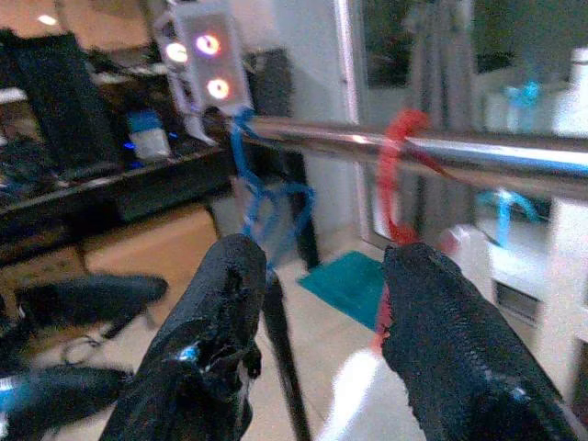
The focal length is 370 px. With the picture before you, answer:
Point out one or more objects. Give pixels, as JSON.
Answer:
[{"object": "red hook", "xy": [386, 176]}, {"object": "rail", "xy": [478, 152]}]

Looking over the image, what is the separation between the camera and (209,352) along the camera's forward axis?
6.3 centimetres

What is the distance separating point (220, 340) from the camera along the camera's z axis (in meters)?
0.065

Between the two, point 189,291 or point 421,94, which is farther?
point 421,94

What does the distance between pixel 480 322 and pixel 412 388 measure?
0.023 metres

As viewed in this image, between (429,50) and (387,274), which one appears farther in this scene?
(429,50)

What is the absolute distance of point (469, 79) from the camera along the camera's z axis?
3.138 feet

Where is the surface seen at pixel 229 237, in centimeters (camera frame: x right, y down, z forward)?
(-1.6, 0.5, 9.3)

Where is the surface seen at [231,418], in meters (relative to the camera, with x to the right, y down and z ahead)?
(-0.011, 0.036, 0.066)

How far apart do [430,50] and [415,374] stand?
1082 mm

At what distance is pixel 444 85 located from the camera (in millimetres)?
995

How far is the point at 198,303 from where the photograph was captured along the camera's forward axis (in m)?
0.070

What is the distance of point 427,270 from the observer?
8.1 centimetres

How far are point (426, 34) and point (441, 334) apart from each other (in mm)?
1129

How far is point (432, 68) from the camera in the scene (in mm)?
993

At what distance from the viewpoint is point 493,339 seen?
0.198 ft

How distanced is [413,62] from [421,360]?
108.3 centimetres

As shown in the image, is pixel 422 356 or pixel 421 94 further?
pixel 421 94
